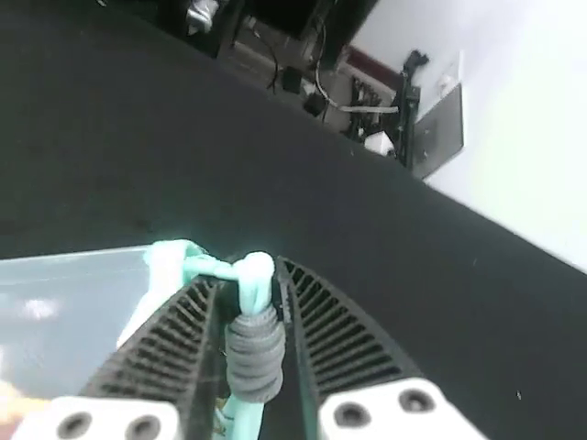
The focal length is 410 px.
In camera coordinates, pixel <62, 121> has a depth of 26.5 centimetres.
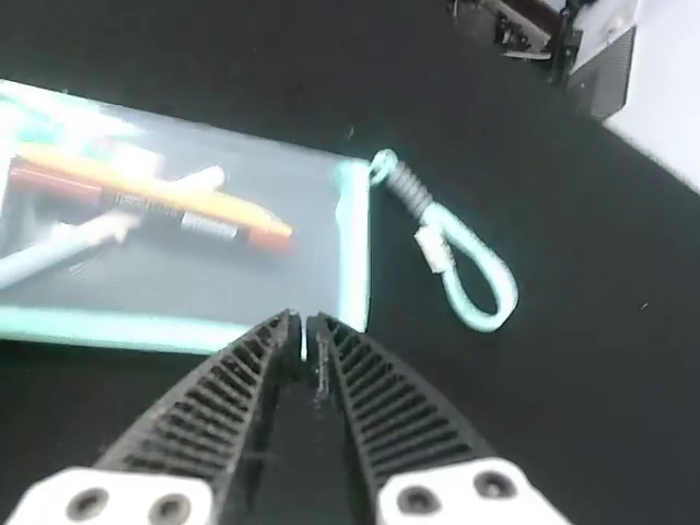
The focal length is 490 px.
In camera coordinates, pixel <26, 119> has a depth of 25.4 centimetres.
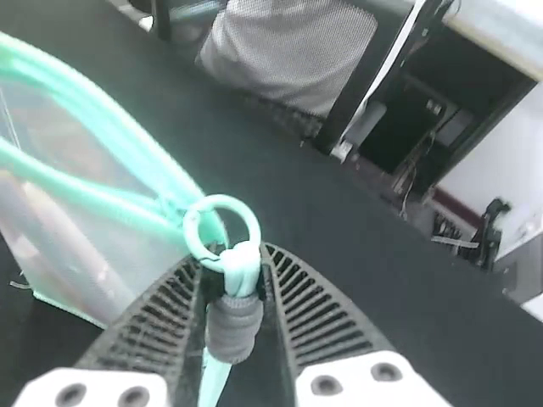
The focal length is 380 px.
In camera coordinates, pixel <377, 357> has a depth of 8.0 centimetres.
